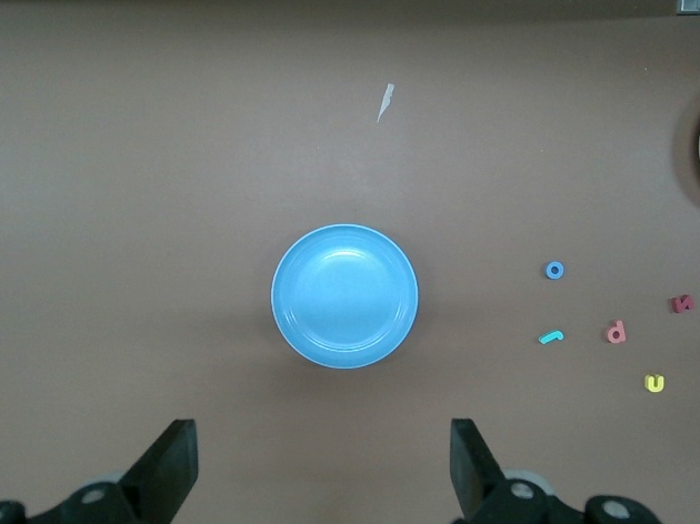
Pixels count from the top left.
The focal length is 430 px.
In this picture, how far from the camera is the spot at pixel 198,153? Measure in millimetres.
583
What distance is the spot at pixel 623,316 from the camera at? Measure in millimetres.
618
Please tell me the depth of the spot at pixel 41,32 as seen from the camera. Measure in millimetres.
564
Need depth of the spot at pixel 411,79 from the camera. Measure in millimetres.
580
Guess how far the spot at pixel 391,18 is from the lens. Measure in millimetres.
573
